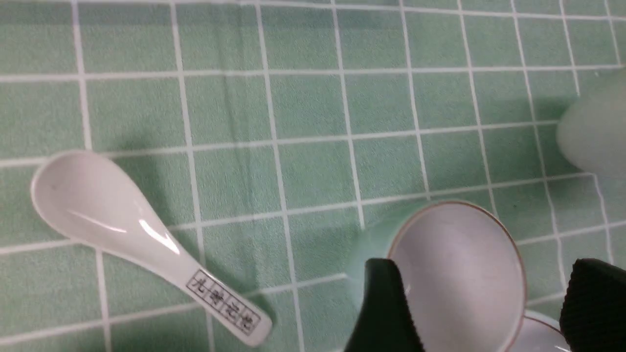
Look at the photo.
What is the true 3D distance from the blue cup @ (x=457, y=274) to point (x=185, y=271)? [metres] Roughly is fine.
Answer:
0.14m.
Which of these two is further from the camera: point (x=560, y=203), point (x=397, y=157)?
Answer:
Point (x=560, y=203).
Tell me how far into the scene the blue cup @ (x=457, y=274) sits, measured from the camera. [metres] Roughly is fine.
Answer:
0.24m.
